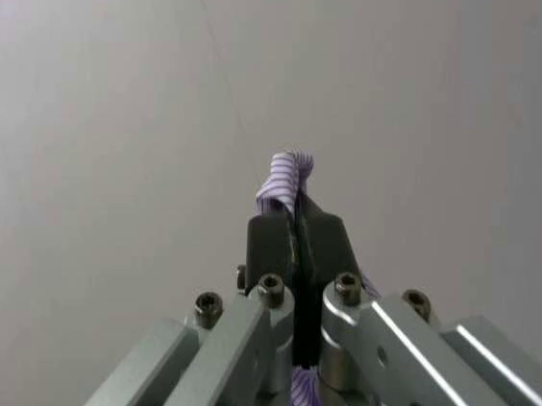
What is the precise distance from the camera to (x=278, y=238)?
0.390ft

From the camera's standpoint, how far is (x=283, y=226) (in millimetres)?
125

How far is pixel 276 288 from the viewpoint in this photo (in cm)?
9.5

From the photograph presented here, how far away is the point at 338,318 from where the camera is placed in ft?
0.300

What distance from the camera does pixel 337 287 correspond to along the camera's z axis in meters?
0.096

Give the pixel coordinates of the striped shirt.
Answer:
(285,173)
